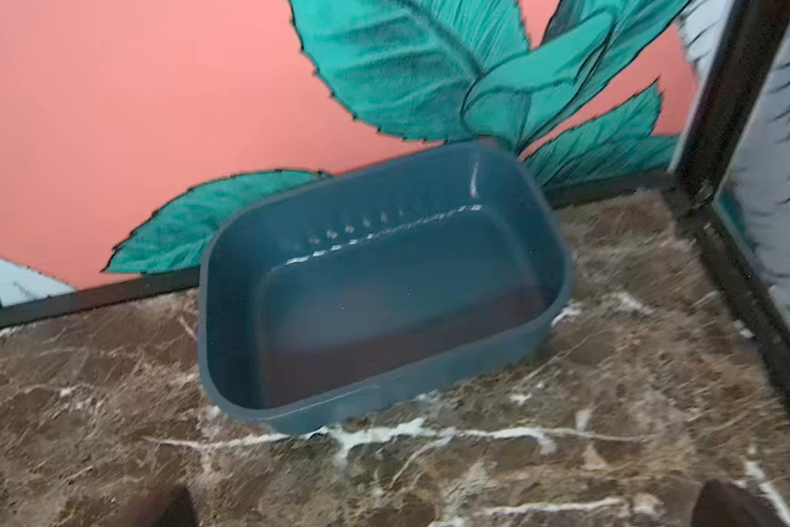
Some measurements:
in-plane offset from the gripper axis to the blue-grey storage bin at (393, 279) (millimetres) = left: 36 / down: 135
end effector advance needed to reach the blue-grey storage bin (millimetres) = 282
